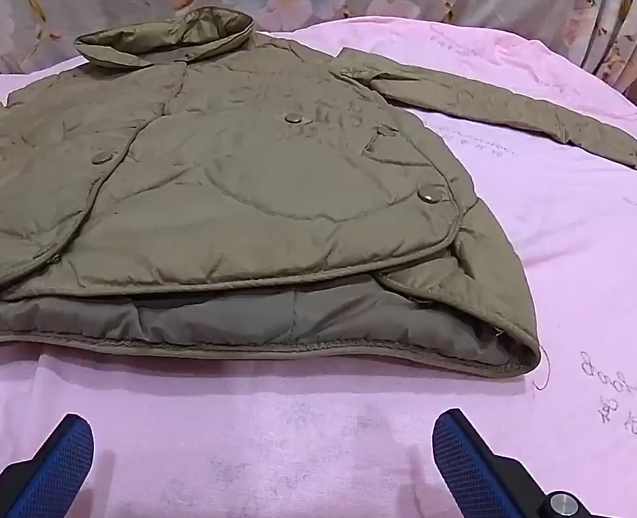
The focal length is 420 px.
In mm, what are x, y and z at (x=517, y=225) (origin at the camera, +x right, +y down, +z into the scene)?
(125, -23, 243)

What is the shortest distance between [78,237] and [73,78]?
46.1 cm

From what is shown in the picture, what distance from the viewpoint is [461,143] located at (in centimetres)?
34.9

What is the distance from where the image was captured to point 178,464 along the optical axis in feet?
0.393

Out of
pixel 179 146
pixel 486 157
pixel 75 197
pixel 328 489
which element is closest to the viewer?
pixel 328 489

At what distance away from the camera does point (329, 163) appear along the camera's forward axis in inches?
8.80

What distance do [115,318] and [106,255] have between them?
0.097ft

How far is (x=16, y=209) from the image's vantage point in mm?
172

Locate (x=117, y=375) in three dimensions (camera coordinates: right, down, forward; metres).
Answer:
(-0.078, 0.045, 0.145)

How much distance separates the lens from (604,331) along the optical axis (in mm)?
176

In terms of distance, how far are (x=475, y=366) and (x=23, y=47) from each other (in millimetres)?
879

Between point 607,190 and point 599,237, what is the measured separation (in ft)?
0.361

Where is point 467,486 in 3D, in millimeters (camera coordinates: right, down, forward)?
(38, 53, 85)

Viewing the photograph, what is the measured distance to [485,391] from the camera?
149 millimetres

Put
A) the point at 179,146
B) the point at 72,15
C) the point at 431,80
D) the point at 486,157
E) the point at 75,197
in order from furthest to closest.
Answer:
the point at 72,15, the point at 431,80, the point at 486,157, the point at 179,146, the point at 75,197

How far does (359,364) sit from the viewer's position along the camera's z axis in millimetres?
158

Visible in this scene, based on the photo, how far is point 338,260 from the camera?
16.3 cm

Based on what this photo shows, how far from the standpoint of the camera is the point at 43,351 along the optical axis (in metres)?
0.146

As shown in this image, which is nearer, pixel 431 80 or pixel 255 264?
pixel 255 264

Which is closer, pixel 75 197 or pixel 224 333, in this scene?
pixel 224 333

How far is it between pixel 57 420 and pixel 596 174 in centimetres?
44.6

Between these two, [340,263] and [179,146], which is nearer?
[340,263]

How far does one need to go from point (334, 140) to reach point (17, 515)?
0.840 ft
